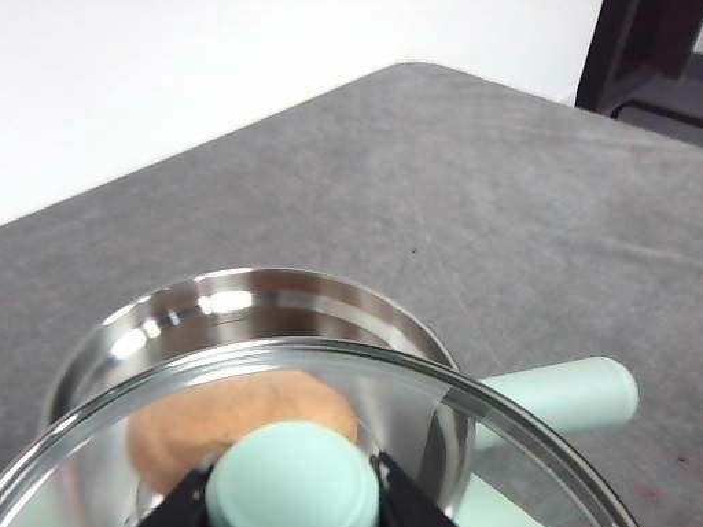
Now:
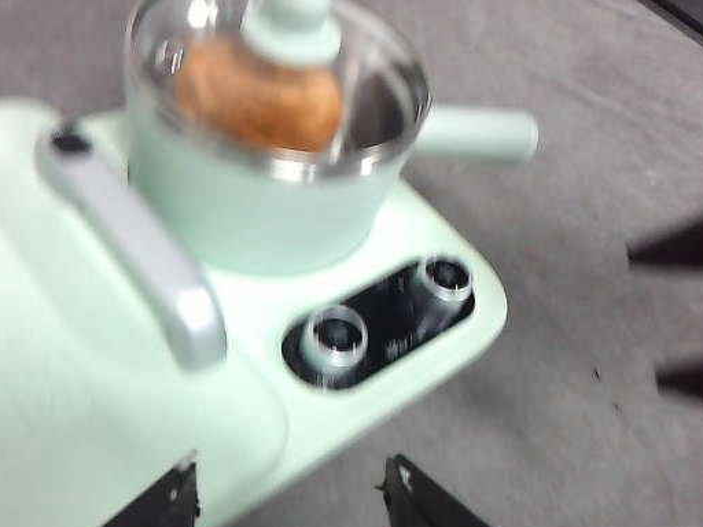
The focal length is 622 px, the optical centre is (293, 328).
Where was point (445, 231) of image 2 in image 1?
[540, 526]
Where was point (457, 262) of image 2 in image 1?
out of view
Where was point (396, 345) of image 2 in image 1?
out of view
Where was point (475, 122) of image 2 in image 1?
[543, 386]
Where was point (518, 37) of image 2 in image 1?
[532, 204]
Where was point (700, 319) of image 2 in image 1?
out of view
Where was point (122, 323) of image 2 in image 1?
out of view
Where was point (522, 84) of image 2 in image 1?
[555, 257]
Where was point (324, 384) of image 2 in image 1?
out of view
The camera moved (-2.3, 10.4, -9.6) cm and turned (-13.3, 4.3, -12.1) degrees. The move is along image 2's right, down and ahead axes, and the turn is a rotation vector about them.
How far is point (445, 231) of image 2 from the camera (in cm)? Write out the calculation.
Same point in image 1: (540, 526)
Lens distortion: small
With the camera's turn undone = (540, 526) rotated by (13.3, -4.3, 12.1) degrees = (448, 412)
Parallax in y = 412 − 231 = 181 px
Pixels from centre = 412 − 328 = 84 px
Depth = (focal length × move down − pixels from centre × move ahead) / parallax = (622 × 10.4 − 84 × (-9.6)) / 181 = (6468.8 − (-806.4)) / 181 = 7275.2 / 181 = 40.2 cm
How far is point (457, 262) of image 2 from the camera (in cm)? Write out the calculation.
Same point in image 1: out of view, so can't triangulate
Estimated depth ≈ 36.8 cm
